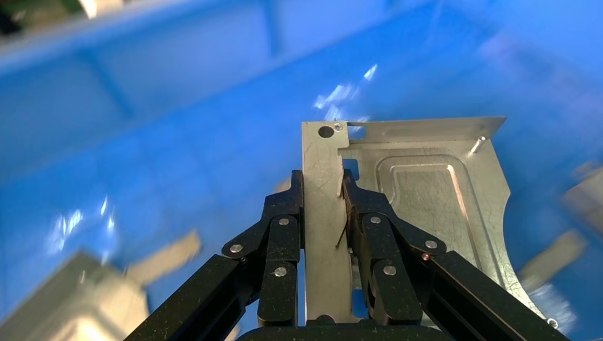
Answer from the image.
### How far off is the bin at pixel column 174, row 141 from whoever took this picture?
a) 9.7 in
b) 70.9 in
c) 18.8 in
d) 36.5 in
a) 9.7 in

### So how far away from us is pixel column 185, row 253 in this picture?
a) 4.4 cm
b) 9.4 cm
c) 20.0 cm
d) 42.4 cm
c) 20.0 cm

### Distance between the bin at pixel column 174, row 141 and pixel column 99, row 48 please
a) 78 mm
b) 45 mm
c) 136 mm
a) 78 mm

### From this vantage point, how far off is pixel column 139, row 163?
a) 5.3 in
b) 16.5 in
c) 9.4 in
c) 9.4 in

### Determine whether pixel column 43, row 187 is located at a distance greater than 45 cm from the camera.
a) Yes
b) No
b) No

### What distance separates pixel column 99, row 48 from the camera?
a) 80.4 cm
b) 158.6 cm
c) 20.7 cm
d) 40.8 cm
c) 20.7 cm

